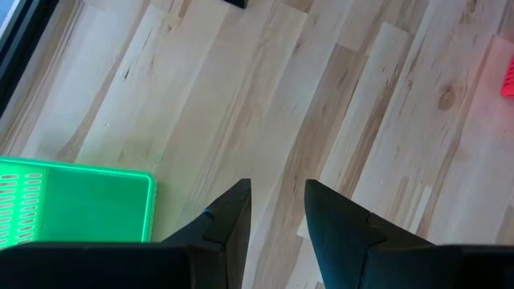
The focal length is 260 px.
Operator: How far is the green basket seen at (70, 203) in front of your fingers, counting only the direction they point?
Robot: About 6.1in
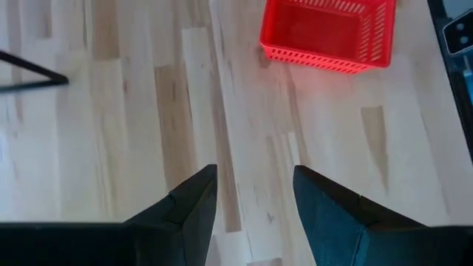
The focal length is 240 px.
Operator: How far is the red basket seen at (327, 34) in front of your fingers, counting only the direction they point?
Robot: About 10.6in
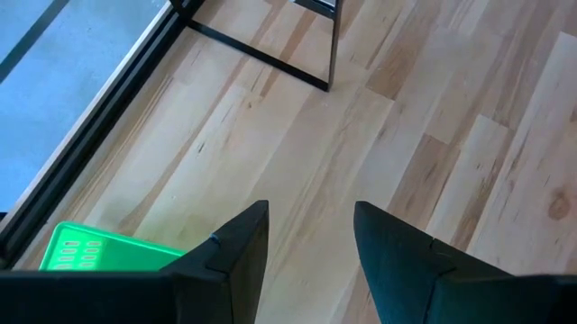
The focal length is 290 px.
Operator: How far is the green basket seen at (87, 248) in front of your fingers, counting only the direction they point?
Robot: About 5.8in
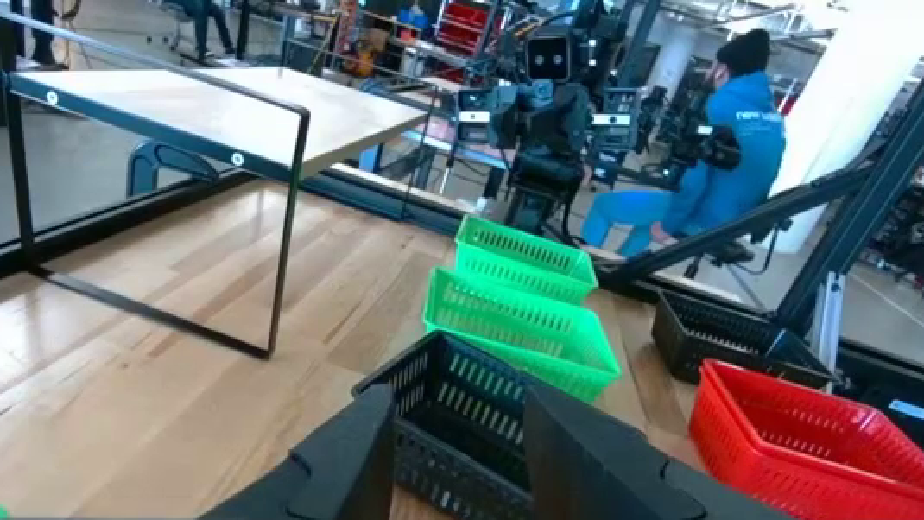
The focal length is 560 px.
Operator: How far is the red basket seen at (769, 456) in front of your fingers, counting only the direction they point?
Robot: About 8.3in
